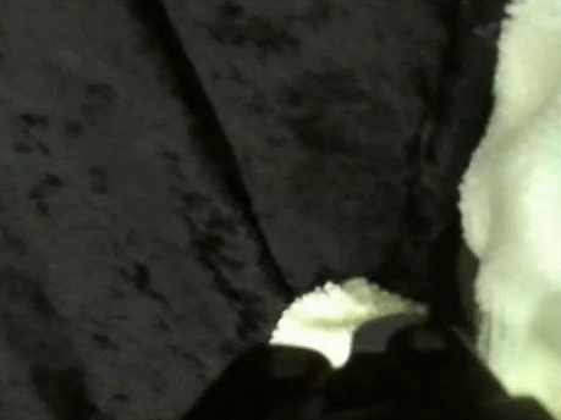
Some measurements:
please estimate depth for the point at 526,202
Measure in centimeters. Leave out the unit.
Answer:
13.4
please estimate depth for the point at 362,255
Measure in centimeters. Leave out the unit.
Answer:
19.3
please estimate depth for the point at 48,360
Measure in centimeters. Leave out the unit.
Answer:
23.8
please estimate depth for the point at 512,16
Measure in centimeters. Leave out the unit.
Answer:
14.0
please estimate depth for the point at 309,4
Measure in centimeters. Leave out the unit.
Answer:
16.7
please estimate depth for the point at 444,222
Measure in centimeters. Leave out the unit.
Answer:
17.9
